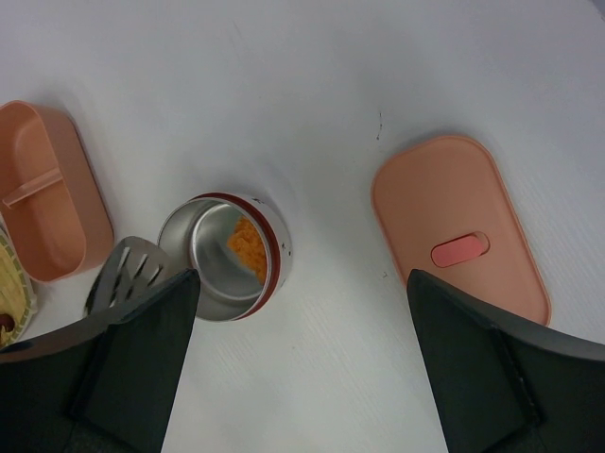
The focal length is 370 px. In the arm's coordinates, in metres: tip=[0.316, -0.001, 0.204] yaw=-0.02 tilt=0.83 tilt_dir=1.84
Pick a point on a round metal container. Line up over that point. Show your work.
Round metal container: pixel (196, 231)
Going straight down, the gripper lands at: (368, 234)
Gap right in the picture ≈ -0.169 m
Gap up in the picture ≈ 0.001 m
Picture right, in the arm's axes = (cos(yaw), sin(yaw)) = (cos(-0.02), sin(-0.02)) = (1.000, -0.020)
Picture up, in the arm's axes = (-sin(yaw), cos(yaw)) = (0.020, 1.000)
Move = gap right × picture right + gap up × picture up = -0.169 × (1.000, -0.020) + 0.001 × (0.020, 1.000) = (-0.169, 0.004) m
Goal = tip + move = (0.316, -0.001) + (-0.169, 0.004) = (0.147, 0.003) m
Length of the move = √((-0.169)² + 0.004²) = 0.169 m
Lined up to begin with (within 0.02 m)? 0.169 ≥ 0.02, so no
